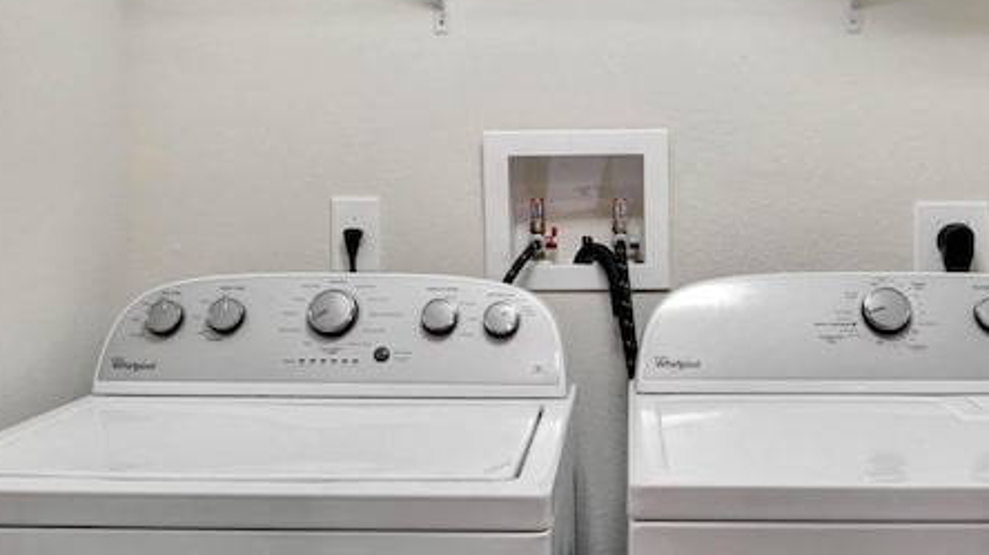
<question>How much distance separates the camera from the recessed water hookup box? Reply in plain English.</question>
<answer>Judging by eye, the recessed water hookup box is 1.6 m from the camera.</answer>
